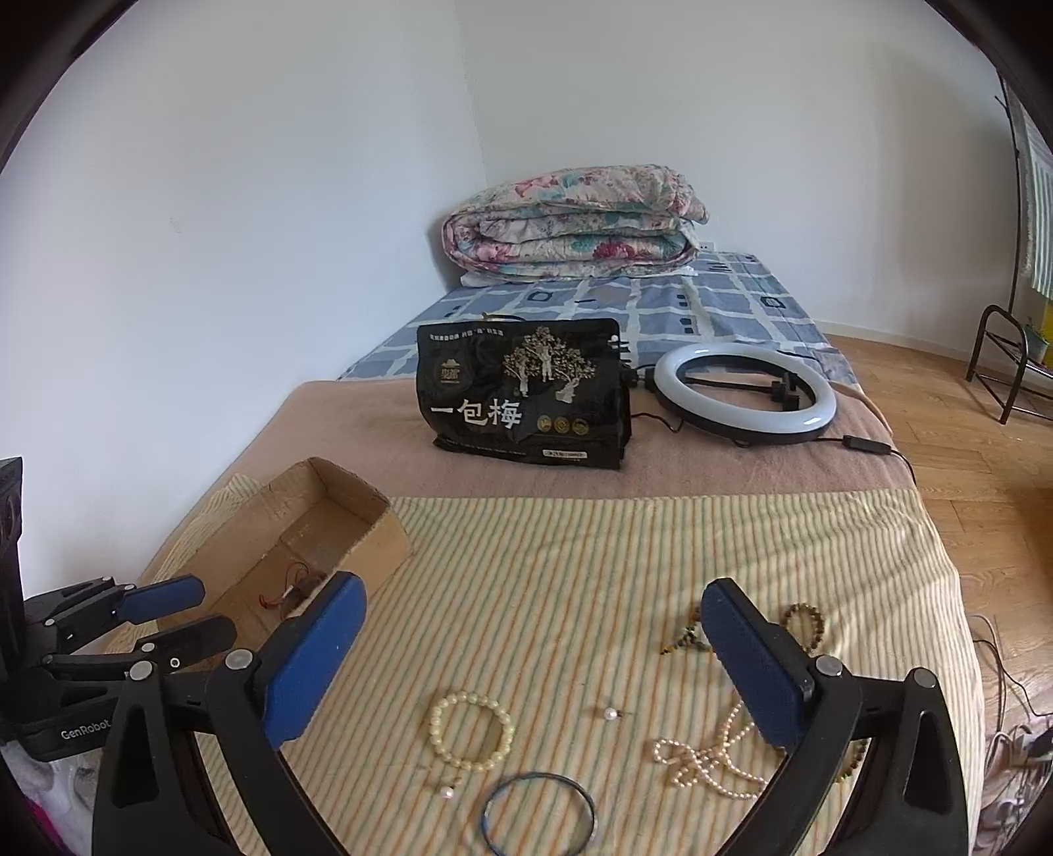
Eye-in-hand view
**Would panning the wrist camera slightly left bring the box seen at column 316, row 515 nearer the image centre?**
yes

**To bring the box seen at column 316, row 515 to the middle of the view, should the viewport pan right or left?**
left

